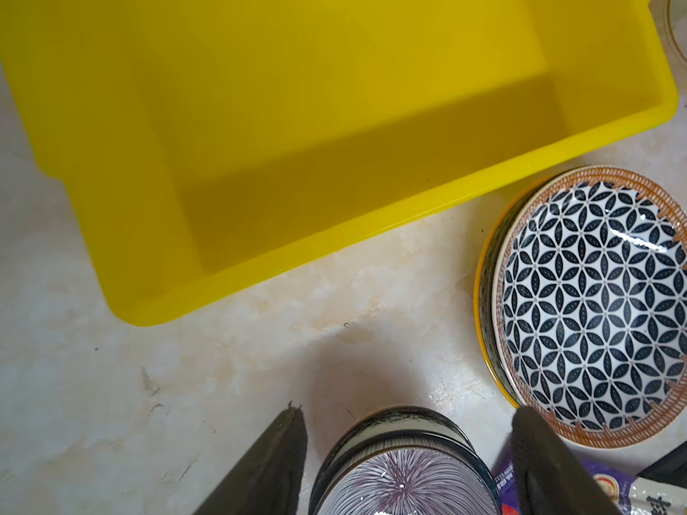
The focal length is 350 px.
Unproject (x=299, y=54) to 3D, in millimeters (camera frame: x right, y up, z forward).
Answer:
(-33, 152, 284)

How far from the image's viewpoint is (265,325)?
292 millimetres

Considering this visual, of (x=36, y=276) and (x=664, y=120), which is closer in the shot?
(x=664, y=120)

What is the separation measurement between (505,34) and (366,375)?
0.302m

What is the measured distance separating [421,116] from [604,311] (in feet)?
0.748

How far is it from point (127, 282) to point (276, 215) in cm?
11.5

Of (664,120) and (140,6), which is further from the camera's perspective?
(140,6)

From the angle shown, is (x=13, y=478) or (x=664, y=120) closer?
(x=664, y=120)

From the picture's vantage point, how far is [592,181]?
255 mm

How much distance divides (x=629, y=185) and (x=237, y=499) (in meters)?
0.330

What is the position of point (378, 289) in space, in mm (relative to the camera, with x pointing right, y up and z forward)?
(32, -24, 296)

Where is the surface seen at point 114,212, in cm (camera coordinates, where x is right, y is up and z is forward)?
(-11.1, 2.2, 19.8)

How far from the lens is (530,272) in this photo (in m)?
0.278

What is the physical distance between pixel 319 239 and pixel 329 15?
0.197 metres

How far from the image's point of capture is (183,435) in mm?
291

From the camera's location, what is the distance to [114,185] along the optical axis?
20.7 centimetres

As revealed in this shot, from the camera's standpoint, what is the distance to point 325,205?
0.939 ft

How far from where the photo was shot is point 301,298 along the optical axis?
0.293 metres

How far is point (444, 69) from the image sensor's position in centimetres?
28.5

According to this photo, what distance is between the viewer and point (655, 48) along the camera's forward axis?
20.4 cm

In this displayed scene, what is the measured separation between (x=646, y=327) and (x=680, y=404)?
6.1 cm
